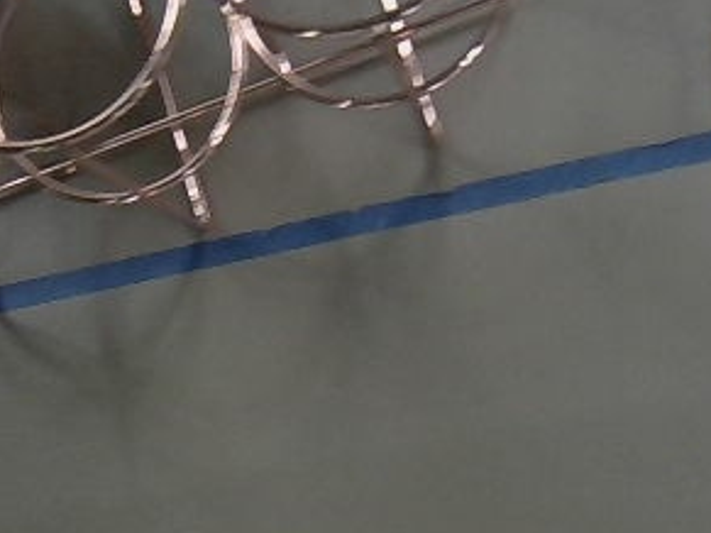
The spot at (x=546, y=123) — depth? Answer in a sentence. It's roughly 39.5 centimetres from the lens.
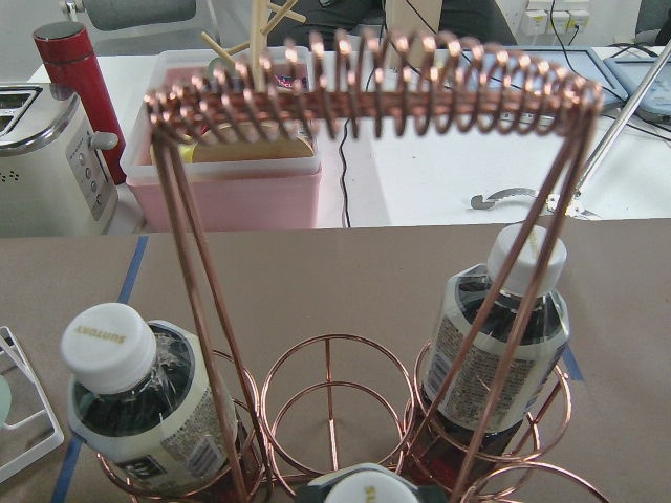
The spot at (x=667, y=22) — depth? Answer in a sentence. It's roughly 141.4 centimetres from the lens.
